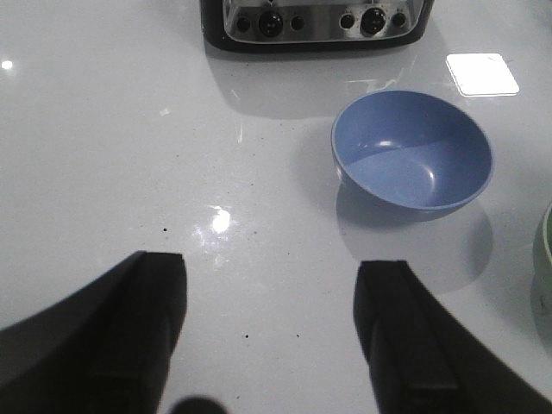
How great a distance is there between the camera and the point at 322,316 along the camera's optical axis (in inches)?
12.84

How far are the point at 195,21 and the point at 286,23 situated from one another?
0.472ft

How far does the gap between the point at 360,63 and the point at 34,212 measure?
1.250 feet

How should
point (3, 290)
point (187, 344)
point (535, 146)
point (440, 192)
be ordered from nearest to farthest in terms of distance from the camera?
1. point (187, 344)
2. point (3, 290)
3. point (440, 192)
4. point (535, 146)

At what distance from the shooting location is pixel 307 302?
33.3 centimetres

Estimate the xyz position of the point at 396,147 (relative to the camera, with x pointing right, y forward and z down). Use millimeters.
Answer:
(119, 420, -40)

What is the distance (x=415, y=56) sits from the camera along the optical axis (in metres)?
0.520

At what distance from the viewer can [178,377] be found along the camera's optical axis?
0.298 meters

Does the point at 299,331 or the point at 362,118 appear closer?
the point at 299,331

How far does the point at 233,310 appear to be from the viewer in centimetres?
32.7

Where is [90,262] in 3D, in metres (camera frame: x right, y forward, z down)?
(-0.152, 0.348, 0.061)

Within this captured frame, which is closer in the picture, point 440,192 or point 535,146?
point 440,192

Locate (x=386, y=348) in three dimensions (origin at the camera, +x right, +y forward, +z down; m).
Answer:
(0.021, 0.082, 0.031)

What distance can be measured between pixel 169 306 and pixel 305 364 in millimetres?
237

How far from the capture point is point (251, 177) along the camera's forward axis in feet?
1.323

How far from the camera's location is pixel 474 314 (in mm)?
331

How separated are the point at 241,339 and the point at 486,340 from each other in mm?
183

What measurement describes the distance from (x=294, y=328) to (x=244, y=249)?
77 mm

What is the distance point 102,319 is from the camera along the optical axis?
0.271 ft

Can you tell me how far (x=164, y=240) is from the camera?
14.21 inches

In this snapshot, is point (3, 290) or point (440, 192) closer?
point (3, 290)

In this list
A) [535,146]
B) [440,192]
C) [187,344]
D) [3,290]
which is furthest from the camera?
[535,146]
